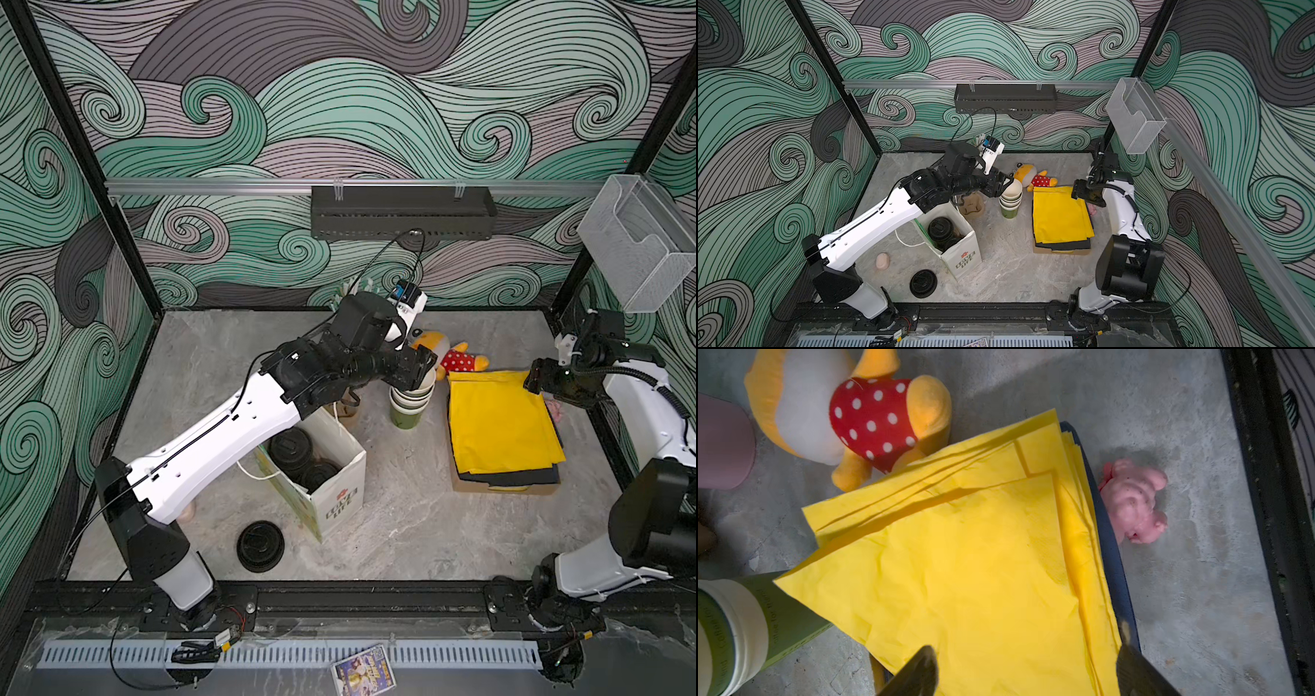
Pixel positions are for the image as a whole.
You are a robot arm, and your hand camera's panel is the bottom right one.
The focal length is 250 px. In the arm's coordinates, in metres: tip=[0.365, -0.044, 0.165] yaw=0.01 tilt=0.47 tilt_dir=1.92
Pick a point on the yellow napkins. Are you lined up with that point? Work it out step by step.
Yellow napkins: at (967, 567)
Going straight down, the gripper lands at: (1041, 591)
Offset right in the image ≈ -0.058 m
Offset up in the image ≈ 0.013 m
Image right, in the arm's axes = (cos(yaw), sin(yaw)) = (cos(0.01), sin(0.01)) = (1.000, 0.010)
Image up, in the arm's axes = (-sin(yaw), cos(yaw)) = (-0.010, 1.000)
Move = offset right × image right + offset up × image up = -0.058 × (1.000, 0.010) + 0.013 × (-0.010, 1.000) = (-0.058, 0.012) m
New position = tip + move = (0.365, -0.044) + (-0.058, 0.012) = (0.307, -0.032) m
Distance to move = √((-0.058)² + 0.012²) = 0.059 m
Lined up (within 0.02 m)? 0.059 ≥ 0.02, so no
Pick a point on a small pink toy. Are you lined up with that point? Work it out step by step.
Small pink toy: at (1135, 503)
Going straight down, the gripper lands at: (1041, 591)
Offset right in the image ≈ 0.070 m
Offset up in the image ≈ 0.058 m
Image right, in the arm's axes = (cos(yaw), sin(yaw)) = (cos(0.01), sin(0.01)) = (1.000, 0.010)
Image up, in the arm's axes = (-sin(yaw), cos(yaw)) = (-0.010, 1.000)
Move = offset right × image right + offset up × image up = 0.070 × (1.000, 0.010) + 0.058 × (-0.010, 1.000) = (0.069, 0.059) m
New position = tip + move = (0.365, -0.044) + (0.069, 0.059) = (0.434, 0.015) m
Distance to move = √(0.069² + 0.059²) = 0.091 m
Lined up (within 0.02 m)? 0.091 ≥ 0.02, so no
